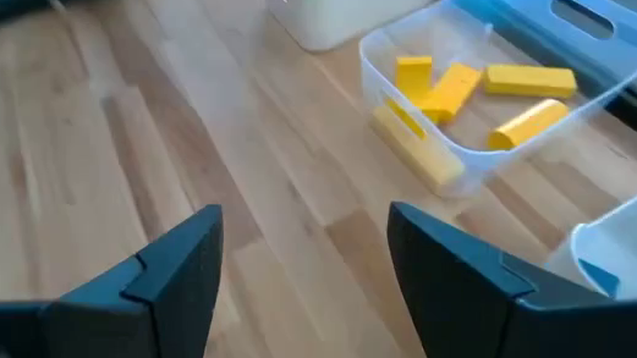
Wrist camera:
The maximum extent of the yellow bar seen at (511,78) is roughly 78 millimeters.
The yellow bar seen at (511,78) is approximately 28 millimeters in width.
